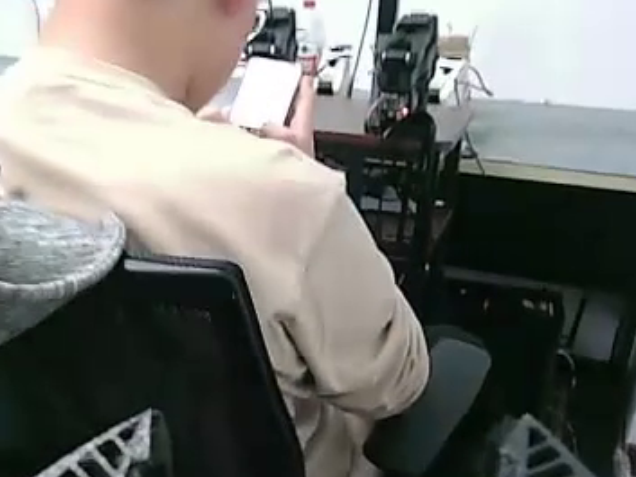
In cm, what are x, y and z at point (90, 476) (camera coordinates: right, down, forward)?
(-3.0, 3.2, 10.5)

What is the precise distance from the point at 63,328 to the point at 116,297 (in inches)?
1.65

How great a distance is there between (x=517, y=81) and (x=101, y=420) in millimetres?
1375

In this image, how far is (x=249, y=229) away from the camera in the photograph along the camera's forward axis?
1.693ft

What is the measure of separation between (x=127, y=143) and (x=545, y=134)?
1.11 metres

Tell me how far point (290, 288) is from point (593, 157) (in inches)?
38.19

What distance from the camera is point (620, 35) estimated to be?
162.3 centimetres

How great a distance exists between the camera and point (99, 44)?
0.57m

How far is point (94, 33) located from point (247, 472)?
32.4 centimetres

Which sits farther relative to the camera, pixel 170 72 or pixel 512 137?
pixel 512 137

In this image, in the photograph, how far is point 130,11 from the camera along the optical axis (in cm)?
56.8

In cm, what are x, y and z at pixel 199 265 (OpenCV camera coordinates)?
(-7.0, 1.6, 47.7)

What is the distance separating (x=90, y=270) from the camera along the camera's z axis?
1.397 feet

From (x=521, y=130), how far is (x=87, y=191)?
114.0 centimetres

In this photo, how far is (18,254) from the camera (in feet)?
1.36

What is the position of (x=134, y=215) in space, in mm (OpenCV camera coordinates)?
(-111, -14, 486)

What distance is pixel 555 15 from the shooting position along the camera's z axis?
1.65 meters

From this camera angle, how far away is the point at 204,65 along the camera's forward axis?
24.01 inches

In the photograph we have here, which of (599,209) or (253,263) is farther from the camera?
(599,209)

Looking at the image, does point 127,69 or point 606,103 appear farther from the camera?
point 606,103

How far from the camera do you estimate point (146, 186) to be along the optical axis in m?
0.49
